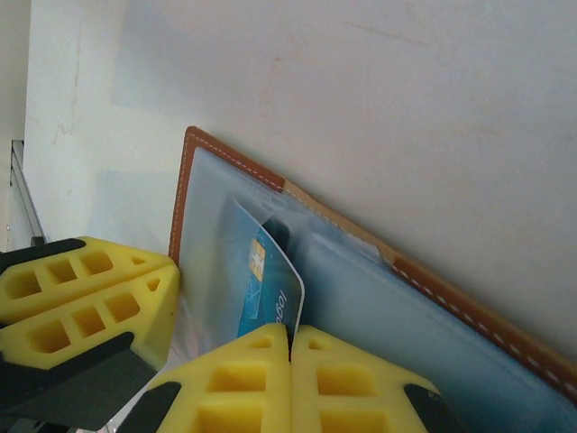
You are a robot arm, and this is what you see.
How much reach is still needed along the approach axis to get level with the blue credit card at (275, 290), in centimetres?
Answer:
About 1.5 cm
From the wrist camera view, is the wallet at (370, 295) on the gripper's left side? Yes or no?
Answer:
No
